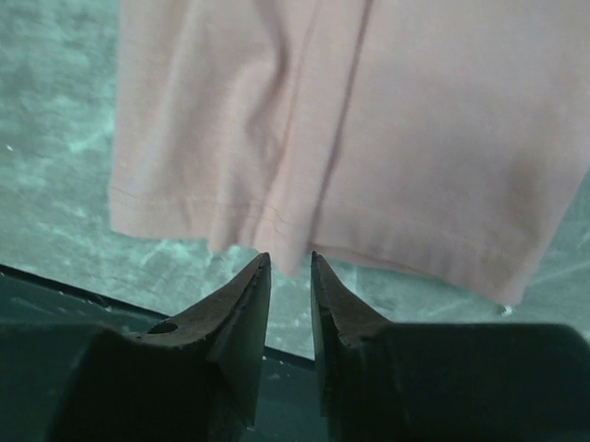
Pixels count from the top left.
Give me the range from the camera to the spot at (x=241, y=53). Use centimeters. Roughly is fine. 16
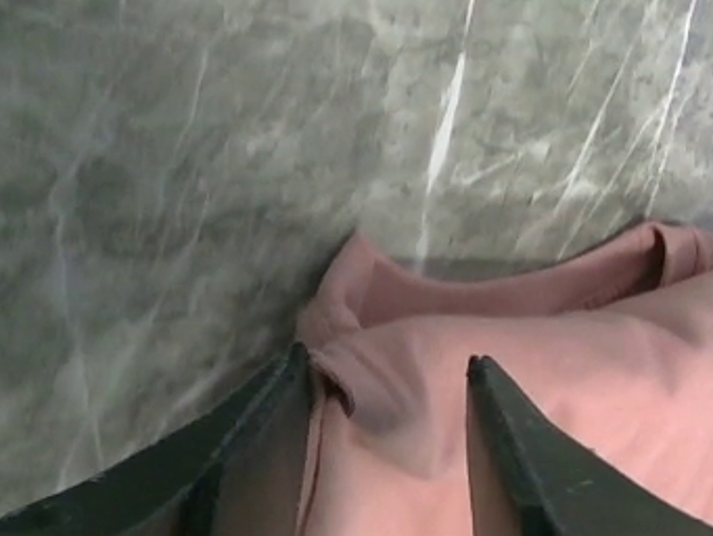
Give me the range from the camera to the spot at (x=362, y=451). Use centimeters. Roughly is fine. 18
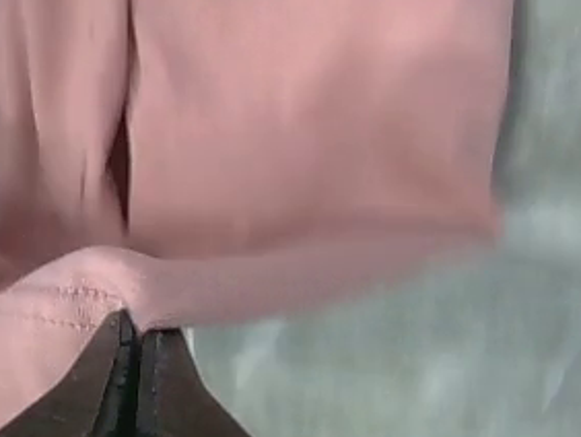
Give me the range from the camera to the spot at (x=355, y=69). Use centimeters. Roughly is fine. 22
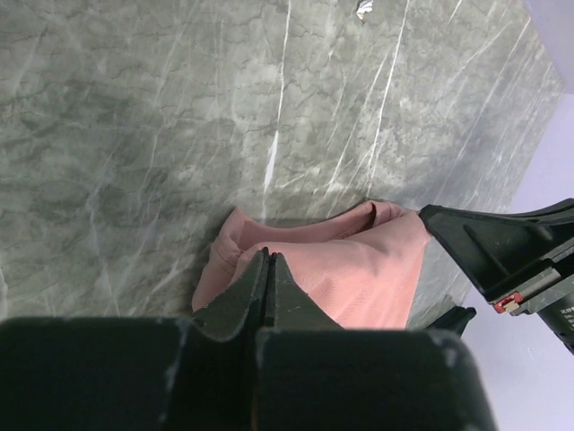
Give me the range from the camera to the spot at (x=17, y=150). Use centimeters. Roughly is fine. 11
